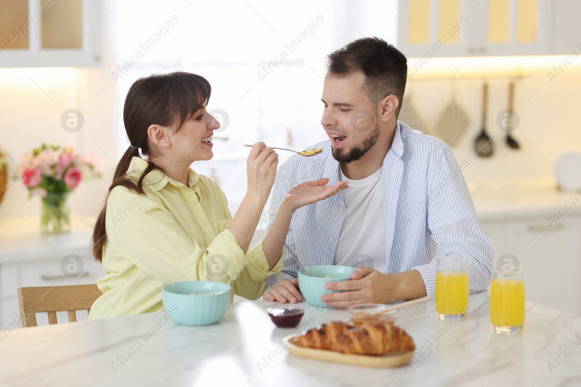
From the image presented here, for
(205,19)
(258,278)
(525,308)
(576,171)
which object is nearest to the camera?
(525,308)

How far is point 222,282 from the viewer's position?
4.24ft

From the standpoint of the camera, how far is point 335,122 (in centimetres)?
186

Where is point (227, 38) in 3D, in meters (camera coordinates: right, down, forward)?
(-0.35, -0.88, 3.12)

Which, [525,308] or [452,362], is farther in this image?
[525,308]

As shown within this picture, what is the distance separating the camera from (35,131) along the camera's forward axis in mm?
2859

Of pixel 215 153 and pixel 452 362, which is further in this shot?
pixel 215 153

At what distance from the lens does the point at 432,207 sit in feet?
5.58

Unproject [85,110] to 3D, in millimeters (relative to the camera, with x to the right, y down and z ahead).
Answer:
(-1073, -434, 2891)

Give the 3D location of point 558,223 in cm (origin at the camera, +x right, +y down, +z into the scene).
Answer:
(156, 17, 321)

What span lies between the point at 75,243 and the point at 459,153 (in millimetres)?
2436

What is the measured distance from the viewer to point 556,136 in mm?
3857

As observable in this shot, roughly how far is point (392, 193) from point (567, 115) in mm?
2714

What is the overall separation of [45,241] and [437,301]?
189cm

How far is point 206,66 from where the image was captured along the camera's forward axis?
3.09 metres

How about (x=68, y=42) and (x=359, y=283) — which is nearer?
(x=359, y=283)

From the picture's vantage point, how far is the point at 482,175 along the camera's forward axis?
3.69 m

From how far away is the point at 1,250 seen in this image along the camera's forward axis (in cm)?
229

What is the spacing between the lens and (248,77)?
3178 millimetres

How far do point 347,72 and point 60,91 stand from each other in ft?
5.65

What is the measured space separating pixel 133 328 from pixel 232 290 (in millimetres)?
456

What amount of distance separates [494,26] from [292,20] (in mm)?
1193

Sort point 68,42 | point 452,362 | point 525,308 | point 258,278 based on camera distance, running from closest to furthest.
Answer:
point 452,362 → point 525,308 → point 258,278 → point 68,42
